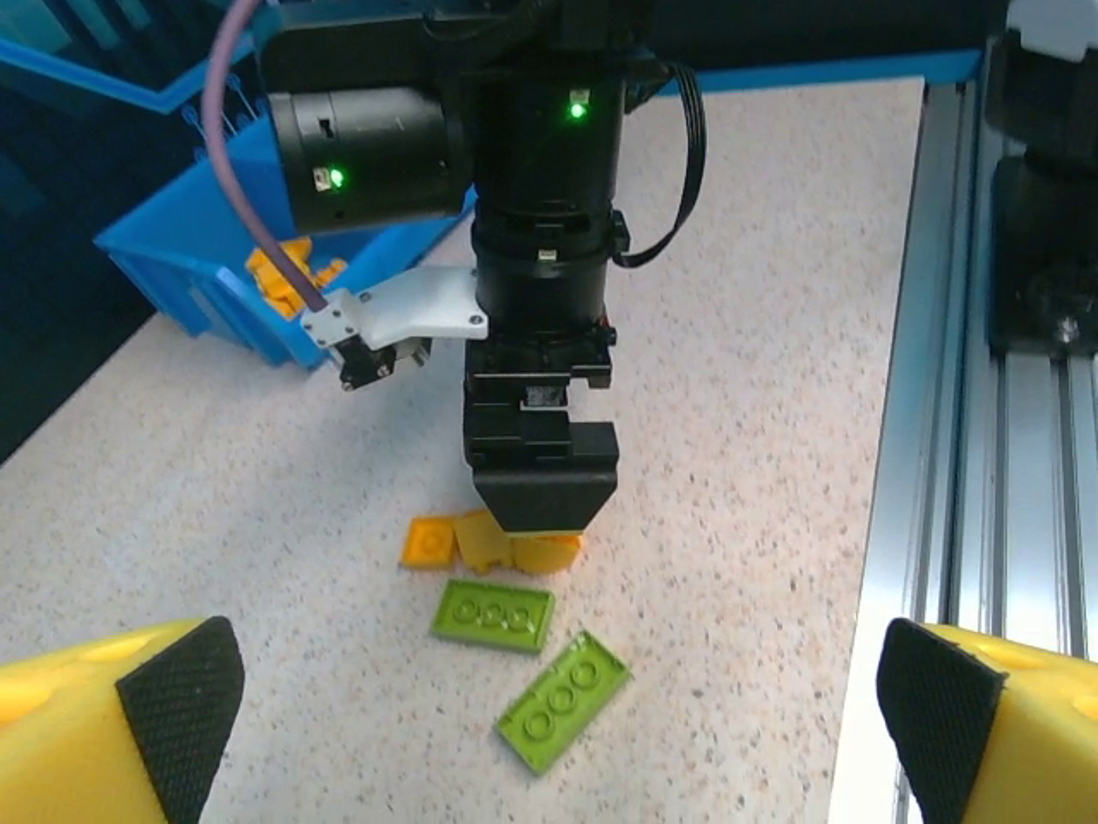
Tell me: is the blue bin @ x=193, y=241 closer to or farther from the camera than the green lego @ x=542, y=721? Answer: farther
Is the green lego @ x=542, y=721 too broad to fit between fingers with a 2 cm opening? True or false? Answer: true
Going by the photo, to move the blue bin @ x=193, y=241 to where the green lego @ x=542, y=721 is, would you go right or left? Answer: right
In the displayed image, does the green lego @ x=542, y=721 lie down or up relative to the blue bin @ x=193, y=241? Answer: down
